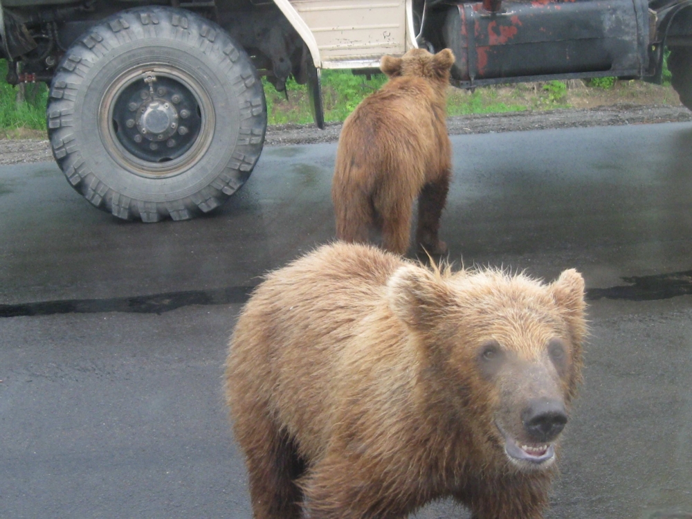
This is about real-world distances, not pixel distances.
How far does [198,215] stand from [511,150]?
4214 millimetres

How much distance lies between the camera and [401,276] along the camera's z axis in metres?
2.64

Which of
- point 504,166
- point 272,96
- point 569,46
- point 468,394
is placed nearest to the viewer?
point 468,394

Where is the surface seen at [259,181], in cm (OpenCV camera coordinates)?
(-97, -87, 884)

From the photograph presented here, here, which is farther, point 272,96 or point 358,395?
point 272,96

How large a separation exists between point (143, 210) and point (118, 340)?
2402 millimetres

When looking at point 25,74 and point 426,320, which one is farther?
point 25,74

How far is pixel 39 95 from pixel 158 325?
9.00m

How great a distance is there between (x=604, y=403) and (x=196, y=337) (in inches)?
101

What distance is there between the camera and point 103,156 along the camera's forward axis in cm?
725

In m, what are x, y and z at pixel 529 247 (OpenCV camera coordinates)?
(1.50, -0.10, 6.50)

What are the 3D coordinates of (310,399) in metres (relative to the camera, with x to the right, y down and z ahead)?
(-0.13, 0.52, 2.93)

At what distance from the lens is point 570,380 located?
8.82 feet

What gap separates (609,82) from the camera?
13.6 meters

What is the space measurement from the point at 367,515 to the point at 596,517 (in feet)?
4.31

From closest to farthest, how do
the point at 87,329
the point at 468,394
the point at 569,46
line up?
the point at 468,394 < the point at 87,329 < the point at 569,46

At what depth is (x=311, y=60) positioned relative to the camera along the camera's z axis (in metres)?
7.93

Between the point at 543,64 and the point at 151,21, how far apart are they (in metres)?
3.63

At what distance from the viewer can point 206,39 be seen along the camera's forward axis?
7250 millimetres

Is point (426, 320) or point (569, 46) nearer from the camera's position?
point (426, 320)

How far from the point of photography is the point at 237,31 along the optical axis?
8.28m

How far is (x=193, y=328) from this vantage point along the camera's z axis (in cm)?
531

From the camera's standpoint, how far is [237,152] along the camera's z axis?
7.37 meters
